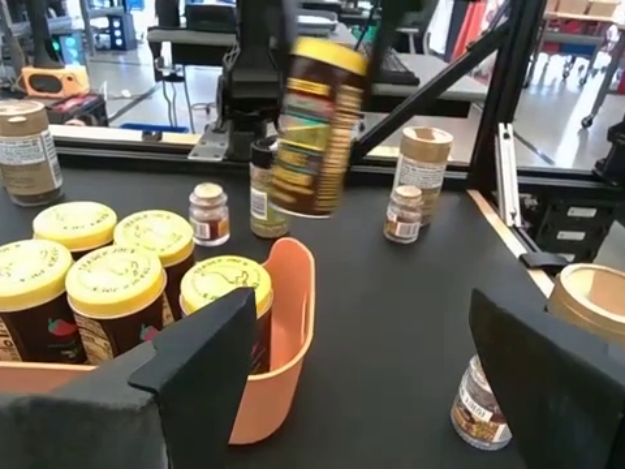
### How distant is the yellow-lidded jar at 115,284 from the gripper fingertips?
0.160 m

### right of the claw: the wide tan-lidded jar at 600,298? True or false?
true

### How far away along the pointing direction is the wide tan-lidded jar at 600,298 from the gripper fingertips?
0.121 m

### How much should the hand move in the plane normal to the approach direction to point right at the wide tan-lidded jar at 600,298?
0.151 m right; 0.060 m down

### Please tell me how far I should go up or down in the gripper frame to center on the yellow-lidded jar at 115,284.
0.041 m down

